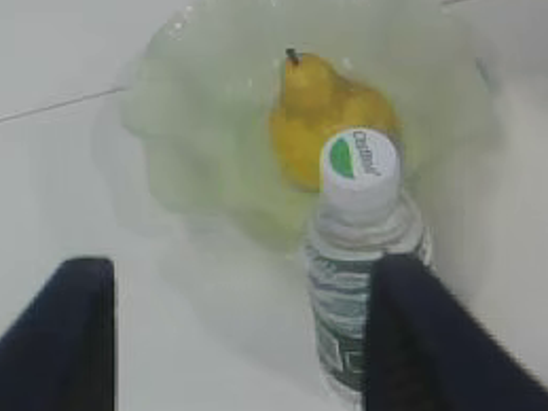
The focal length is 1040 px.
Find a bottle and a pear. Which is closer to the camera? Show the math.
Bottle: at (367, 219), depth ~ 41.9 cm
Pear: at (324, 102), depth ~ 57.8 cm
Compare the depths: 41.9 < 57.8
Closer: bottle
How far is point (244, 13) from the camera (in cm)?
68.6
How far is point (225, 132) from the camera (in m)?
0.662
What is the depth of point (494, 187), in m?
0.608
